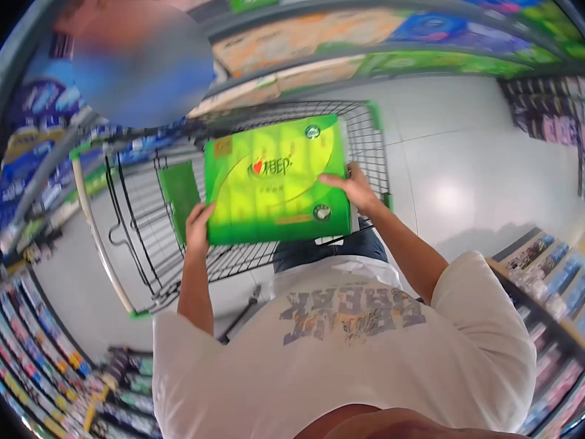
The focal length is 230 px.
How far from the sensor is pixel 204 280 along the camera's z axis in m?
0.452

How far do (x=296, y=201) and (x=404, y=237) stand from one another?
22.3 centimetres

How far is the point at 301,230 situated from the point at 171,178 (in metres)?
0.462

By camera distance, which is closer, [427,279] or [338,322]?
[338,322]

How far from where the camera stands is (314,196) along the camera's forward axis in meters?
0.447

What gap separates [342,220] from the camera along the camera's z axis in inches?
17.32

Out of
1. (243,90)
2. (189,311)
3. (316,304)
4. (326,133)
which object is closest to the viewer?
(316,304)

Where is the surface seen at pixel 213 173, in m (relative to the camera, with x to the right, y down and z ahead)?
(-0.189, -0.109, 0.506)

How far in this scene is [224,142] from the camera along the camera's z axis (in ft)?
1.654

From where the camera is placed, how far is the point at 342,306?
0.976 feet

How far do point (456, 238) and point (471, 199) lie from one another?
32.5 cm

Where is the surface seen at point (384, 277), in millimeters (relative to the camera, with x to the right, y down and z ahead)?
(249, 159, 561)

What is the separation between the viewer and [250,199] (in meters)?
0.477

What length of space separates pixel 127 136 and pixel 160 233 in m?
0.502

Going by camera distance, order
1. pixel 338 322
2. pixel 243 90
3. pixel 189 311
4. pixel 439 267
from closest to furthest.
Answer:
1. pixel 338 322
2. pixel 439 267
3. pixel 189 311
4. pixel 243 90

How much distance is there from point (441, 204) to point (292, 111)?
1.164 m

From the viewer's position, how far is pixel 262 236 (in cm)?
47.8

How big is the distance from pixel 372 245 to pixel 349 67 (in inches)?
32.26

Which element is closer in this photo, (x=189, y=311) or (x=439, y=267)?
(x=439, y=267)

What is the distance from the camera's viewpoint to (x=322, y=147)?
45.0 centimetres

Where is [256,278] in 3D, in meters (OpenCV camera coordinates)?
(-0.236, 0.388, 1.437)

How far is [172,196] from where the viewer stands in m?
0.636

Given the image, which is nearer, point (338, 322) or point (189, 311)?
point (338, 322)
